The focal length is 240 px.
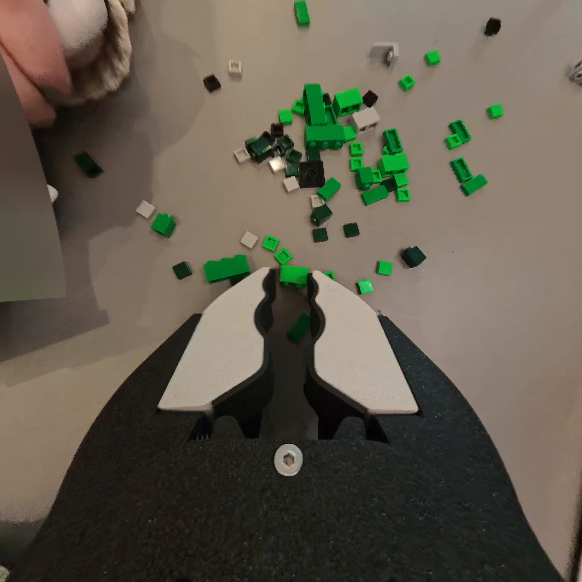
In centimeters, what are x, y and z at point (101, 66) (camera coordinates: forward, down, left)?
(14.3, -13.1, 11.1)

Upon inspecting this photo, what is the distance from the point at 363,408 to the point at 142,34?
0.25m

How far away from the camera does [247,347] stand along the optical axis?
7.9 centimetres

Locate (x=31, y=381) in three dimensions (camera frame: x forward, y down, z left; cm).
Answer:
(13.0, 4.8, 13.8)

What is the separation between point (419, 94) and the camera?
0.17 metres

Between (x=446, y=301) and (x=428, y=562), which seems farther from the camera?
(x=446, y=301)

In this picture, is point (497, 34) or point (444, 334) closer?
point (444, 334)

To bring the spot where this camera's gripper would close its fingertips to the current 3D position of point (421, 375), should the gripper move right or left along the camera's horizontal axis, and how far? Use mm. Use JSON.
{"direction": "right", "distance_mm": 38}

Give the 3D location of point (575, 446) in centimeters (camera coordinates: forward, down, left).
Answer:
(14.8, 9.4, -17.2)

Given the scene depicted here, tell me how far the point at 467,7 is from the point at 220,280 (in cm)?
26.9

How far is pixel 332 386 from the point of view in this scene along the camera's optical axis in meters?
0.07

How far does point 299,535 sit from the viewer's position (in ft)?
0.13

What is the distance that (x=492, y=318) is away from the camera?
154 millimetres

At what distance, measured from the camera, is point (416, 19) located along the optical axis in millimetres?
176

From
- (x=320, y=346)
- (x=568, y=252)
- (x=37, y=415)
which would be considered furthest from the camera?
(x=568, y=252)

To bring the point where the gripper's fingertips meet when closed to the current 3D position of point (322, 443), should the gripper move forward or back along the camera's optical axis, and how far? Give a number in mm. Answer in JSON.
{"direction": "back", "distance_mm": 91}

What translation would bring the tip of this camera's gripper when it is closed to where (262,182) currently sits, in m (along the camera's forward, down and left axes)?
(0.010, -0.058, 0.018)

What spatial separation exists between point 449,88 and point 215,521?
10.04 inches

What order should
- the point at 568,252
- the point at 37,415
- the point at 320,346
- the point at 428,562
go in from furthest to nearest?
the point at 568,252, the point at 37,415, the point at 320,346, the point at 428,562

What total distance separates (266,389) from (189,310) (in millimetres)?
84

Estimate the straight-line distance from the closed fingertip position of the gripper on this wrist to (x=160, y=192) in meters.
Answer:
0.09

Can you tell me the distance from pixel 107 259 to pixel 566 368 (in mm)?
287

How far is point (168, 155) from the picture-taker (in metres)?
0.15

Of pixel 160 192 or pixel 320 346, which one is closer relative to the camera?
pixel 320 346

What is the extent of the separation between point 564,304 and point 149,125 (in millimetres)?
288

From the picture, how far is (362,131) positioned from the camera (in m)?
0.16

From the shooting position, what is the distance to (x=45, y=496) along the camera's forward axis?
0.12 m
